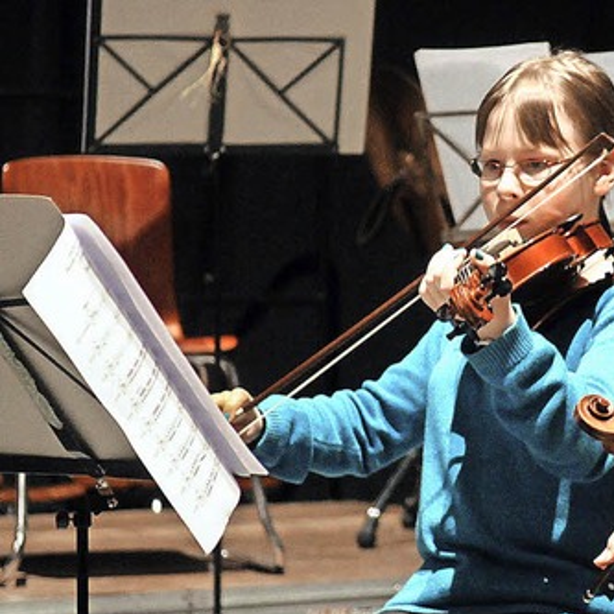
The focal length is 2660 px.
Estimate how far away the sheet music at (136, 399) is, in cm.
239.0
